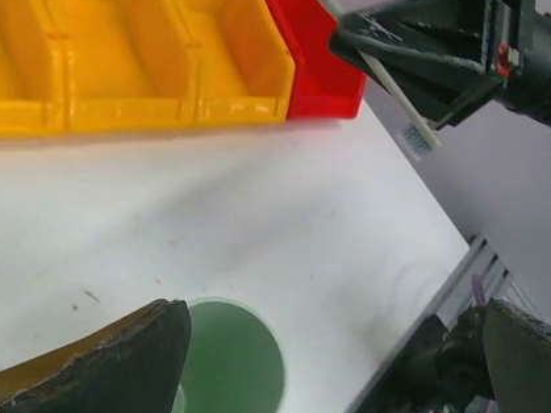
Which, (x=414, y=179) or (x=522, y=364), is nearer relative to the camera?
(x=522, y=364)

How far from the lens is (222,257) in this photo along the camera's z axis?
1.674ft

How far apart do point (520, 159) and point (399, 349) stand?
331 millimetres

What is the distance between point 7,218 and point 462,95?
349mm

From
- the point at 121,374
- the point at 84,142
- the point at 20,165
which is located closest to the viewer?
the point at 121,374

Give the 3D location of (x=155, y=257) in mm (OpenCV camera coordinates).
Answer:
(-106, 46, 473)

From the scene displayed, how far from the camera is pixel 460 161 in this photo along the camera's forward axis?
2.478 ft

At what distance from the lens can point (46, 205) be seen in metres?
0.444

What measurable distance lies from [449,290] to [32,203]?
19.76 inches

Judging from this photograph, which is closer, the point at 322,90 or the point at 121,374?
the point at 121,374

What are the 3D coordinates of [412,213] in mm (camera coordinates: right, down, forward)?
(190, 10, 701)

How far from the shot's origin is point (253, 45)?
0.611 meters

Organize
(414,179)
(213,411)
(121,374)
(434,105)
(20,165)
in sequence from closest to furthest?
1. (121,374)
2. (434,105)
3. (213,411)
4. (20,165)
5. (414,179)

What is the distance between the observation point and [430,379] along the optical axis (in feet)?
1.655

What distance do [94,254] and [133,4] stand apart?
0.875 feet

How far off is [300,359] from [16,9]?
393 mm

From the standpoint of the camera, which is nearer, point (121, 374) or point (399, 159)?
point (121, 374)

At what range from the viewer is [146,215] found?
48.8 cm

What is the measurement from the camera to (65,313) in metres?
0.412

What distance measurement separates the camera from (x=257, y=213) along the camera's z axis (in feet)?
1.824

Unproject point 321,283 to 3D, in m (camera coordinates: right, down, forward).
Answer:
(0.051, 0.085, 0.562)

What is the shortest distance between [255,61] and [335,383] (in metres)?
0.370

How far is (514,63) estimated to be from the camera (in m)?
0.266
